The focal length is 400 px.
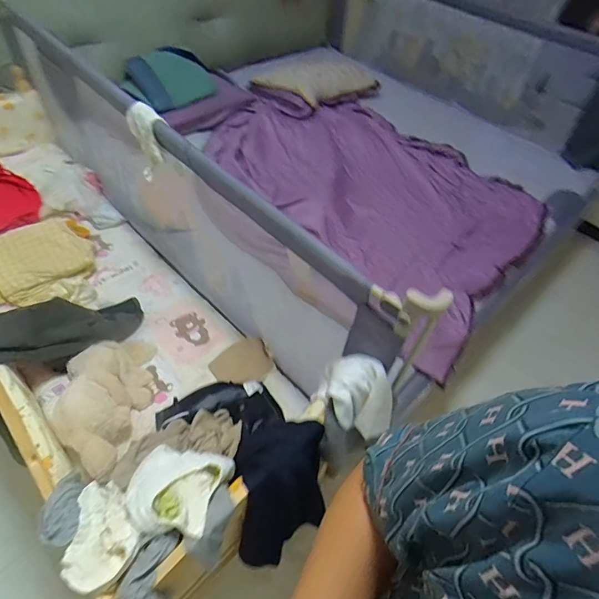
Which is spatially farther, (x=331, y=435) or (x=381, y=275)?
(x=381, y=275)

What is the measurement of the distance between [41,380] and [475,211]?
5.436ft

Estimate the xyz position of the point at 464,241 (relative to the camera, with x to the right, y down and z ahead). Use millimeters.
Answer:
(633, -222, 1535)

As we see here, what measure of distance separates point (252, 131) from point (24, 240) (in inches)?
40.87

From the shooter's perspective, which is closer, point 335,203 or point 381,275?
point 381,275

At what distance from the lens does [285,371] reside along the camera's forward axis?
3.843 feet

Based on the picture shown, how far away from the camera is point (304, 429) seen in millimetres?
823

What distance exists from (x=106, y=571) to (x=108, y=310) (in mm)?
710

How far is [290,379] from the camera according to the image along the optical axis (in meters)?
1.162

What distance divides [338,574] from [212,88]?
2.025m

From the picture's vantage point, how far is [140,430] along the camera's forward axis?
38.05 inches

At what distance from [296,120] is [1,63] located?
4.045ft

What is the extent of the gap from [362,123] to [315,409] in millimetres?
1588

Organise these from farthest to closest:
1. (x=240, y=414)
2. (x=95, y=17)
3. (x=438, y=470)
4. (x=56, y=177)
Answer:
(x=95, y=17)
(x=56, y=177)
(x=240, y=414)
(x=438, y=470)

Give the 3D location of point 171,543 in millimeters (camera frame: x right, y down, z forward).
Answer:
(-216, 412, 675)

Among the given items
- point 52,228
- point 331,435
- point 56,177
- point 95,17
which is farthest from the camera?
point 95,17

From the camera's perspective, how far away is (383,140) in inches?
75.67

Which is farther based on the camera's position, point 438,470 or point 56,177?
point 56,177

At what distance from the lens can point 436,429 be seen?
0.335m

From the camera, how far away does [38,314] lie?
98.6 centimetres

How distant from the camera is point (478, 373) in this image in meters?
2.016

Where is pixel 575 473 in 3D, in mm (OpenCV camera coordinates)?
(132, 83, 191)

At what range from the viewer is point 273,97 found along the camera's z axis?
197.1 centimetres
